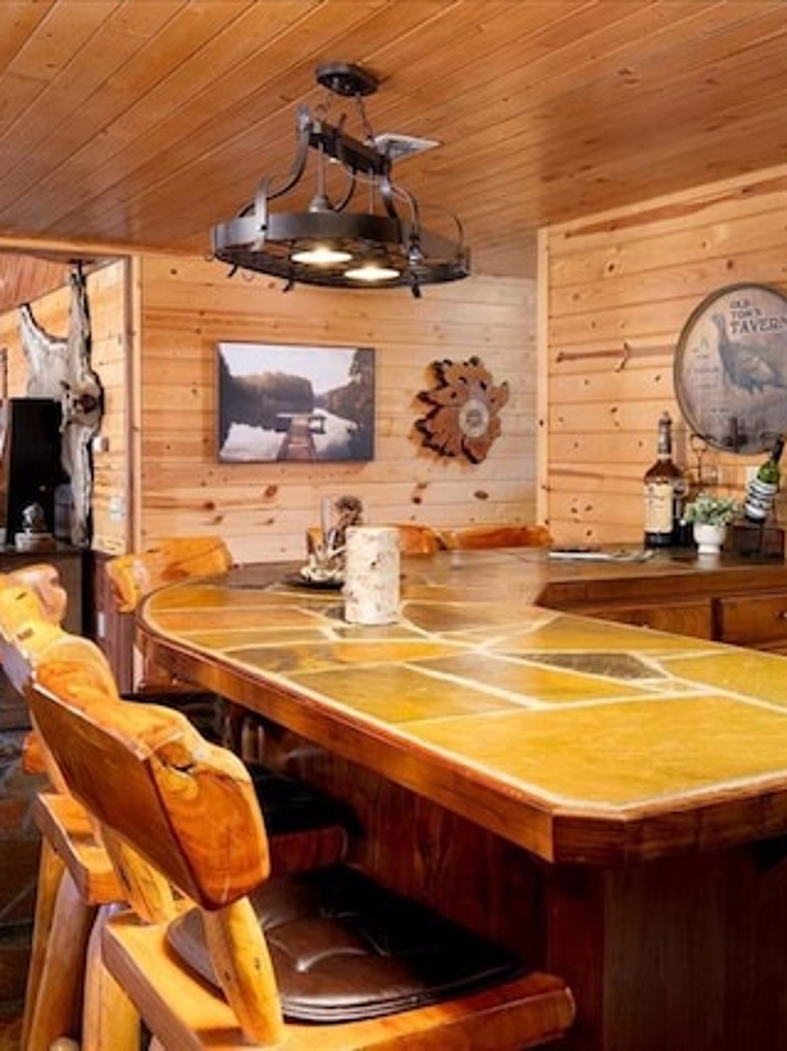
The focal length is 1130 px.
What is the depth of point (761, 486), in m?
3.78
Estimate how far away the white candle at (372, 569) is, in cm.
209.2
